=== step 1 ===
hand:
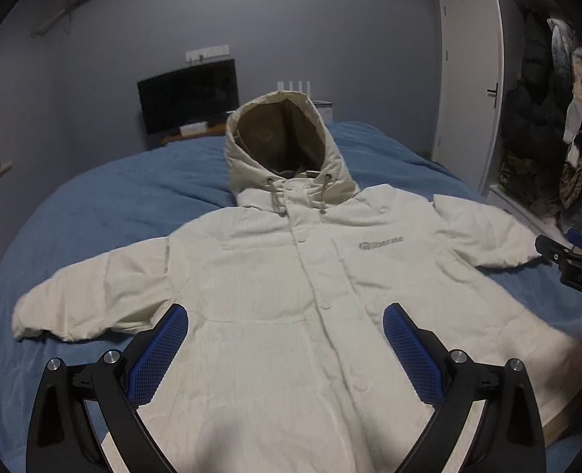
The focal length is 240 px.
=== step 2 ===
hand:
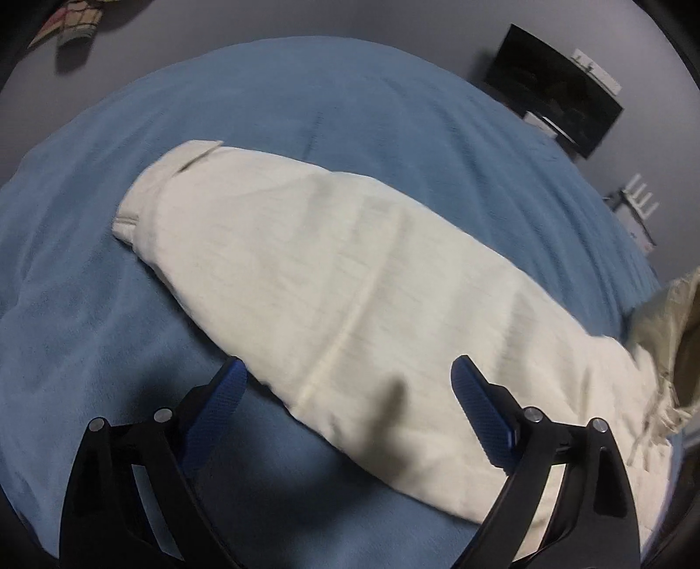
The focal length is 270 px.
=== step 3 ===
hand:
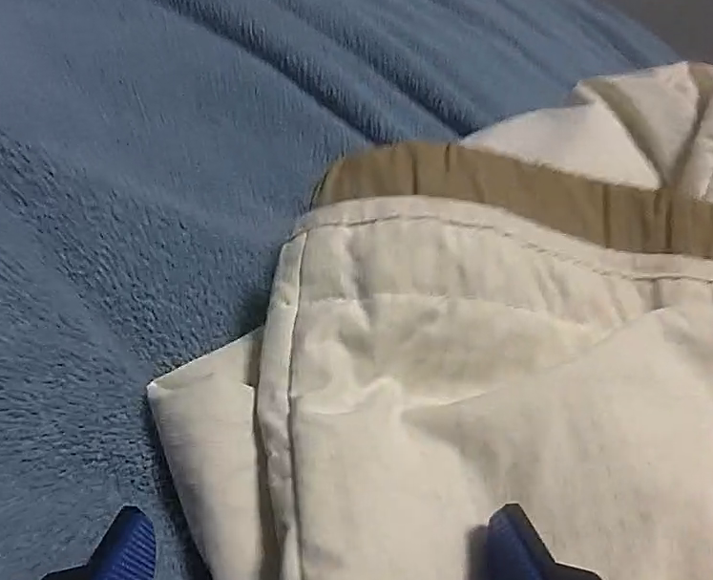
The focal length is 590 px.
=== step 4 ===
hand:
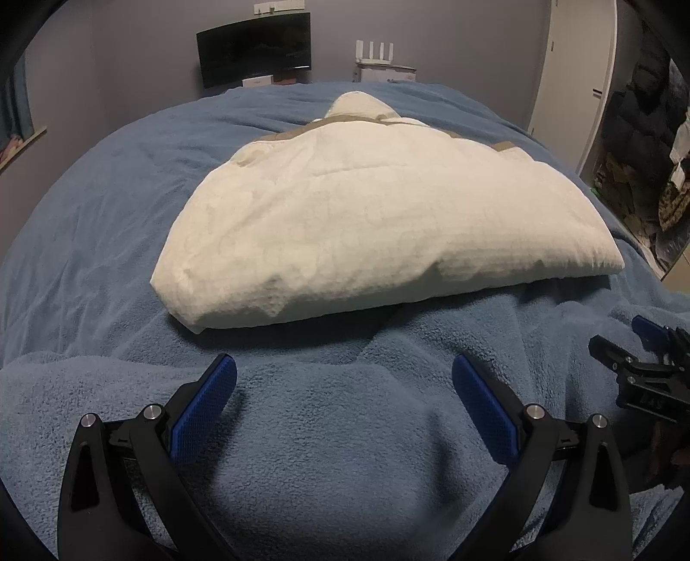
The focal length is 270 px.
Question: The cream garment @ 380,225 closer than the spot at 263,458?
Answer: no

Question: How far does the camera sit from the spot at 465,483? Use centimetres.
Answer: 11.1cm from the camera.

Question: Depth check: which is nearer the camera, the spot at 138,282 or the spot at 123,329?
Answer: The spot at 123,329 is the nearer one.

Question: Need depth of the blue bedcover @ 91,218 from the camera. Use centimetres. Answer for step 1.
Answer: Its depth is about 50.6cm.

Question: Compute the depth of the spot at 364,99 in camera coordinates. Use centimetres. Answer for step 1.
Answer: Maybe 174.3cm.

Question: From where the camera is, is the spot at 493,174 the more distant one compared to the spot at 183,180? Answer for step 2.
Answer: yes

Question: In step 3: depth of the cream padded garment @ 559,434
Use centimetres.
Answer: Estimated at 13.4cm.

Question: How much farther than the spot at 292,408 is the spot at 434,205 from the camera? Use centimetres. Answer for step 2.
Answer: About 11.6cm.

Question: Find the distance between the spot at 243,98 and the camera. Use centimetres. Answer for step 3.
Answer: 22.5cm, roughly.

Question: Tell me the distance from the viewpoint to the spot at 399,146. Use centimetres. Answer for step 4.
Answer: Maybe 24.8cm.

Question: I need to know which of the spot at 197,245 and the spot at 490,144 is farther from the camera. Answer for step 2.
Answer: The spot at 490,144 is the more distant one.

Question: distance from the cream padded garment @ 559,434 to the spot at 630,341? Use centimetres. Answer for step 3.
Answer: roughly 4.6cm

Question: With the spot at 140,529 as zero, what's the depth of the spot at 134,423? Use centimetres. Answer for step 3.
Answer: 3.5cm behind.

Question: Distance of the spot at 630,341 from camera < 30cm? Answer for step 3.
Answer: yes

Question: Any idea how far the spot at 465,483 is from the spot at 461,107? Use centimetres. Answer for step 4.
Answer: My estimate is 77.9cm.

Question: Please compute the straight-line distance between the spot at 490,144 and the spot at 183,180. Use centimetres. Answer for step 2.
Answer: 43.7cm

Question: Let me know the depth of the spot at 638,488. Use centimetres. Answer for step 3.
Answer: Maybe 12.6cm.

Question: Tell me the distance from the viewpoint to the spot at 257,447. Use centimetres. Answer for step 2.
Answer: The camera is 12.0cm from the spot at 257,447.

